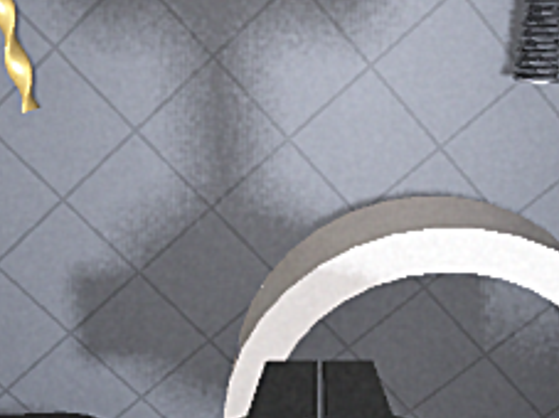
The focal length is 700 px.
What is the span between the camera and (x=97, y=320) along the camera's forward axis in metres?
0.172

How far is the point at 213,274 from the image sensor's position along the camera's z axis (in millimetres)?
167

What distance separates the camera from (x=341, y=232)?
15.1 centimetres

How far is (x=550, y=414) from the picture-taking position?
0.173 m

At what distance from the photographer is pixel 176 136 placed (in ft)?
0.517

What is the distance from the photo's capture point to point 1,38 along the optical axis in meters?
0.153

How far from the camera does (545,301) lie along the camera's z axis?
0.541ft

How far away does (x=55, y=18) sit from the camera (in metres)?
0.152

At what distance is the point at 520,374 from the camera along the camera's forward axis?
0.560ft
